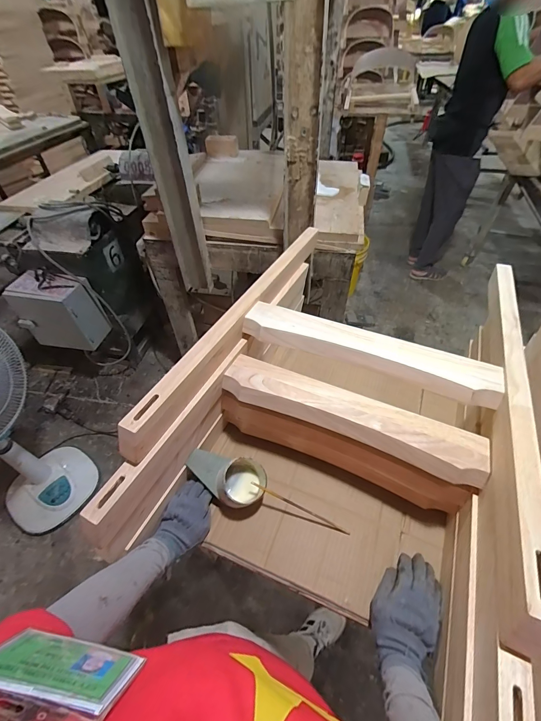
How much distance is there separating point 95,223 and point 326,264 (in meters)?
1.075

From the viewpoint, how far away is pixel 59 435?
5.393ft

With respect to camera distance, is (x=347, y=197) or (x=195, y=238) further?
(x=347, y=197)

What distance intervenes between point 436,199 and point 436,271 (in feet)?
1.648

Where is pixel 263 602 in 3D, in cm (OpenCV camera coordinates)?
(-2.3, 85.8, 113.2)

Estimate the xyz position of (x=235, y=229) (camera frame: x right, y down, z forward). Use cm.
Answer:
(-13.0, -48.4, 121.9)

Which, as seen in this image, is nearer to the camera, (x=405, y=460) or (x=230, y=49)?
(x=405, y=460)

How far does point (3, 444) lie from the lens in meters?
1.187

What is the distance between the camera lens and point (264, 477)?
58.8cm

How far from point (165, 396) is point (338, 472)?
0.373 metres

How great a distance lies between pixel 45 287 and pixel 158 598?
4.464 ft

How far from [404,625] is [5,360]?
116.0 cm

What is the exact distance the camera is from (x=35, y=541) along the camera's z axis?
1294 mm

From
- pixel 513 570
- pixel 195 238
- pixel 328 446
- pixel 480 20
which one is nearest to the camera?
pixel 513 570

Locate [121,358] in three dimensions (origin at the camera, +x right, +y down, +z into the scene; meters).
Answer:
(-0.853, -0.010, 1.868)

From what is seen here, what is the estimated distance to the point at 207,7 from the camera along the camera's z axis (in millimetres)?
746

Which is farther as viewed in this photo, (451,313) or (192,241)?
(451,313)

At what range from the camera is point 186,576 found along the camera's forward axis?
1.201 m

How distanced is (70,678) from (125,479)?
0.839 feet

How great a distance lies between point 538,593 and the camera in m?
0.307

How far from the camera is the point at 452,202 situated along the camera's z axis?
2.206 metres

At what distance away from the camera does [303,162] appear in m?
0.991

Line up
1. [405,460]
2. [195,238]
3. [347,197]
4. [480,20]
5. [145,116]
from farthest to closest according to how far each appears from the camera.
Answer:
[480,20] > [347,197] > [195,238] > [145,116] > [405,460]
